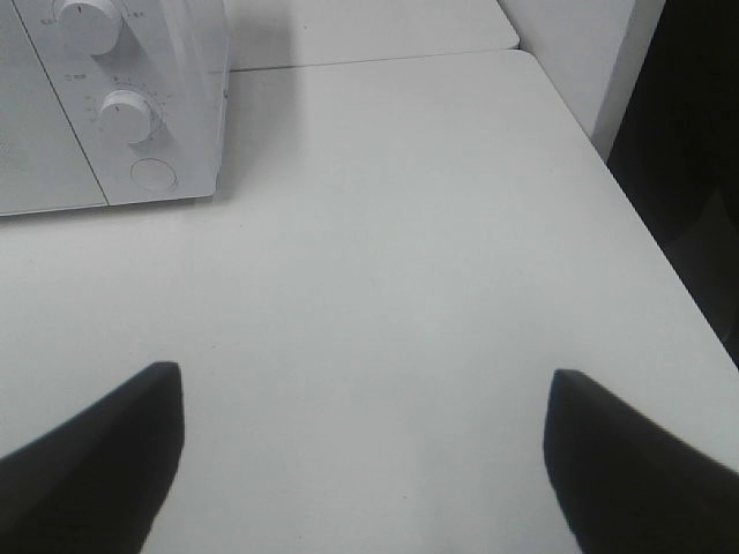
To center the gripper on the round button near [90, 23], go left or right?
Left
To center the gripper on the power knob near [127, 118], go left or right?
Left
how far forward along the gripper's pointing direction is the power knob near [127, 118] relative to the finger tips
13in
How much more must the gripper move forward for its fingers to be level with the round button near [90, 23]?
12in
